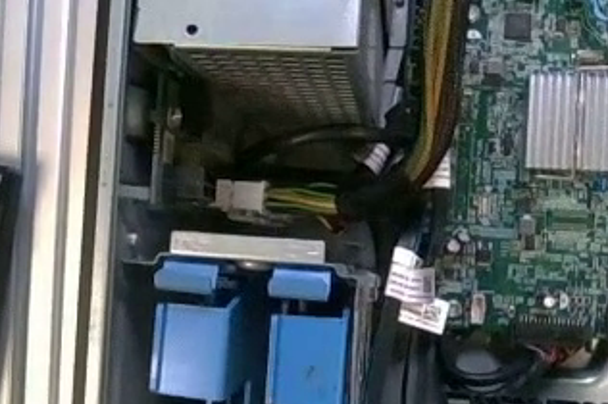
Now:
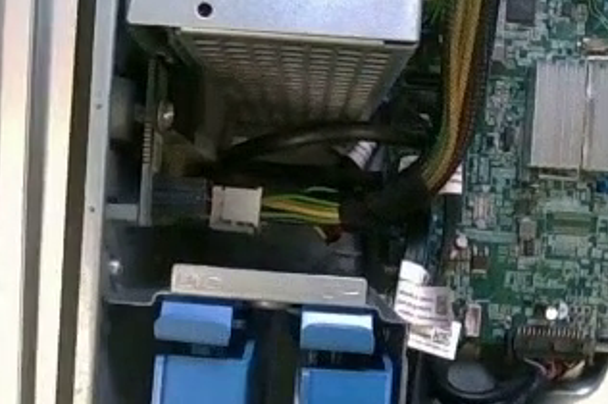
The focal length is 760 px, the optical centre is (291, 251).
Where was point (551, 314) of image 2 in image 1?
[549, 302]
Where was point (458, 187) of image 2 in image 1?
[445, 182]
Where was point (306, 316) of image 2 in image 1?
[277, 272]
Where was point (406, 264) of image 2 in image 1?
[399, 250]
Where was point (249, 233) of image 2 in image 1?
[261, 223]
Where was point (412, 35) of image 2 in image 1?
[353, 42]
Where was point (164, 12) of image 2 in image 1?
[161, 33]
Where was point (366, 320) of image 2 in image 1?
[326, 275]
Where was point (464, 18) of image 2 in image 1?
[436, 32]
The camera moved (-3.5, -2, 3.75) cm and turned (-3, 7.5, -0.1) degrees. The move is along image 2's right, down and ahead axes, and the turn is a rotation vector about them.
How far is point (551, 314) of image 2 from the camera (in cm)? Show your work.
Same point in image 1: (549, 302)
Lens distortion: small
Without the rotation = (549, 302) rotated by (3, -7.5, 0.1) degrees = (442, 261)
Shift in x = 442 - 551 = -109 px
Pixels from centre = 442 - 291 = 151 px
Depth = (focal length * move right - pixels from centre * move ahead) / shift = (760 * (-3.5) - 151 * 3.75) / (-109) = (-2660 - 566.25) / (-109) = -3226.25 / (-109) = 29.6 cm
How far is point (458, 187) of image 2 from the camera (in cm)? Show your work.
Same point in image 1: (445, 182)
Lens distortion: small
Without the rotation = (445, 182) rotated by (3, -7.5, 0.1) degrees = (344, 143)
Shift in x = 344 - 458 = -114 px
Pixels from centre = 344 - 291 = 53 px
Depth = (focal length * move right - pixels from centre * move ahead) / shift = (760 * (-3.5) - 53 * 3.75) / (-114) = (-2660 - 198.75) / (-114) = -2858.75 / (-114) = 25.1 cm
